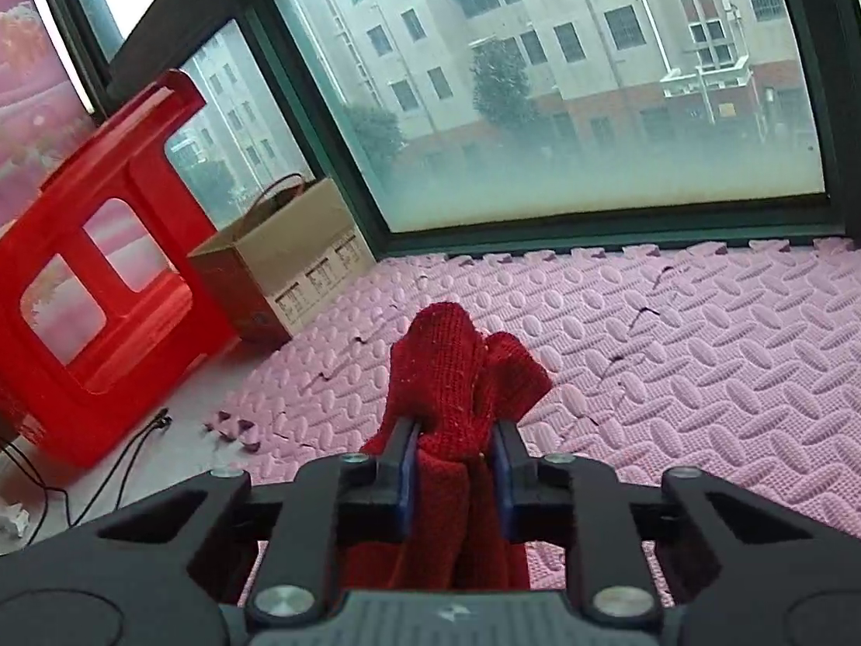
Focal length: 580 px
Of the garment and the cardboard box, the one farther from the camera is the cardboard box.
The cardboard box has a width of 20.6 centimeters.
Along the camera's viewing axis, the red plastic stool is 59.1 centimeters out.
